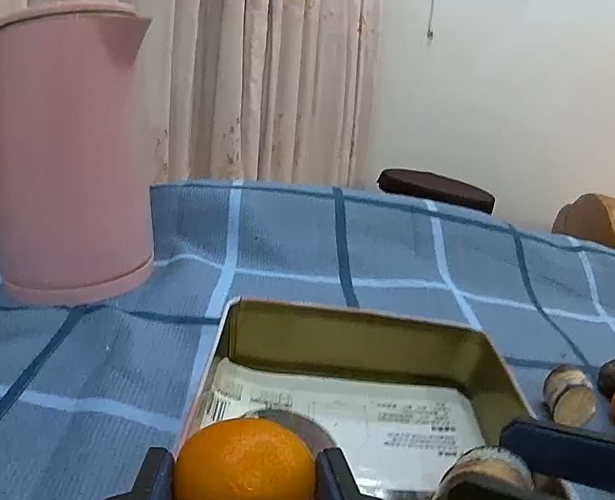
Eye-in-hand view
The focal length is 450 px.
### The point at <448, 208> and the blue checked cloth @ <63, 398>: which of them is farther from the lens? Return JSON.
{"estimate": "point at <448, 208>"}

### the metal tin @ <363, 331> further from lens than the point at <491, 233>
Return JSON.
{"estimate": false}

### Determine the distance from the metal tin @ <363, 331> to the blue checked cloth @ <63, 398>. (in mm) Return JSON.
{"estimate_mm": 171}

### How far away does the pink kettle @ <67, 152> sit from the point where this was shot, in mm? Return JSON.
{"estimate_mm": 274}

### depth of the point at <472, 144>
(in mm) Return JSON.
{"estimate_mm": 2528}

### Quick check: how far is the pink kettle @ <67, 152> from the point at <386, 131>, in mm? Return JSON.
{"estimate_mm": 2593}

### depth from camera for the point at <24, 84>
(in mm) Return JSON.
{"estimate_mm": 247}

